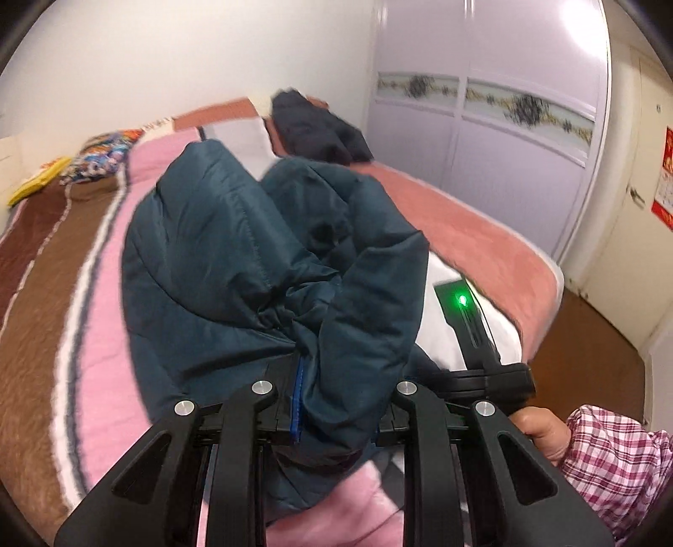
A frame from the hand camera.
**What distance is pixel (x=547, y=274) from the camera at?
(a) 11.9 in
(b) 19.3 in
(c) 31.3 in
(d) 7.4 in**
(b) 19.3 in

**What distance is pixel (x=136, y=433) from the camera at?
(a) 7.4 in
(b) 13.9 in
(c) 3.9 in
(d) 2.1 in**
(a) 7.4 in

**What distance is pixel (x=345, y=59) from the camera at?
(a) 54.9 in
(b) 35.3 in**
(a) 54.9 in

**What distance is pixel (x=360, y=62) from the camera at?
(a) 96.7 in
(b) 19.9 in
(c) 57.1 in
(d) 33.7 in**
(c) 57.1 in

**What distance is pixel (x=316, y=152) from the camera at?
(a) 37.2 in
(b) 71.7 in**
(a) 37.2 in

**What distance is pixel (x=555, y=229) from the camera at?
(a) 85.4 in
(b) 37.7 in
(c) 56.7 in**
(b) 37.7 in

